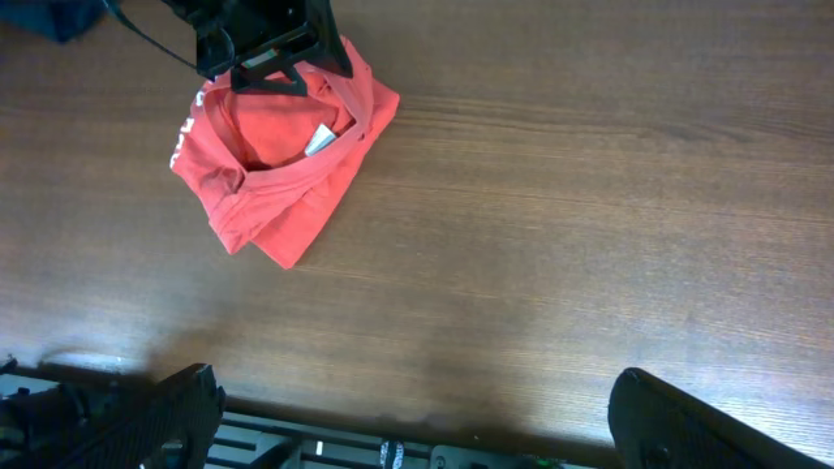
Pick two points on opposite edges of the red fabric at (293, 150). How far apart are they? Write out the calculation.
True span ~ 17.6 cm
Endpoints: (201, 91), (348, 185)
Apparent span = sqrt((348 - 201)**2 + (185 - 91)**2) = 174 px
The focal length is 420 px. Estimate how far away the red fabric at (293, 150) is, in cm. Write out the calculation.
Distance = focal length * true span / apparent span = 420 * 17.6 / 174 = 42.5 cm
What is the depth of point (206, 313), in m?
0.48
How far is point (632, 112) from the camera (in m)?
0.43
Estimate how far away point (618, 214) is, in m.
0.42
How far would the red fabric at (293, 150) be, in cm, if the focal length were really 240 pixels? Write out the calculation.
Distance = focal length * true span / apparent span = 240 * 17.6 / 174 = 24.3 cm
